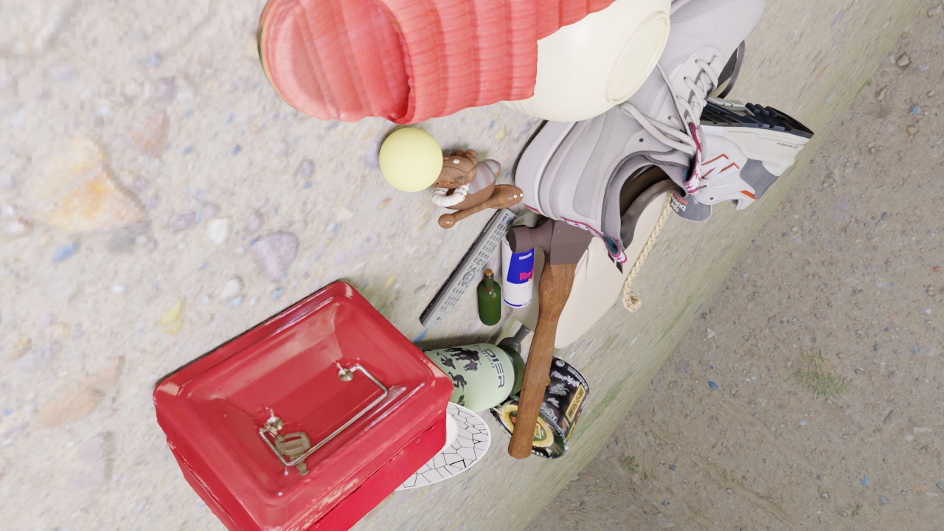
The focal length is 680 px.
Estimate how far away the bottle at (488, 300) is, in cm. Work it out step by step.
Edges: (488, 268), (488, 325)
True span ≈ 6.0 cm
Span in the image = 325 − 268 = 57 px
Depth = focal length × true span / span in the image = 680 × 6.0 / 57 = 71.6 cm
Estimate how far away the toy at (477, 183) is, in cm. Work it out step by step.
Edges: (437, 220), (522, 191)
True span ≈ 6.7 cm
Span in the image = √((522 − 437)² + (220 − 191)²) = 90 px
Depth = focal length × true span / span in the image = 680 × 6.7 / 90 = 50.6 cm
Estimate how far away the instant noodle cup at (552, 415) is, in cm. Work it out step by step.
Edges: (506, 432), (579, 372)
True span ≈ 14.7 cm
Span in the image = √((579 − 506)² + (432 − 372)²) = 94 px
Depth = focal length × true span / span in the image = 680 × 14.7 / 94 = 106.3 cm
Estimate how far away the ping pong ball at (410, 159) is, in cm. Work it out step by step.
Edges: (378, 159), (443, 159)
True span ≈ 4.1 cm
Span in the image = 443 − 378 = 65 px
Depth = focal length × true span / span in the image = 680 × 4.1 / 65 = 42.9 cm
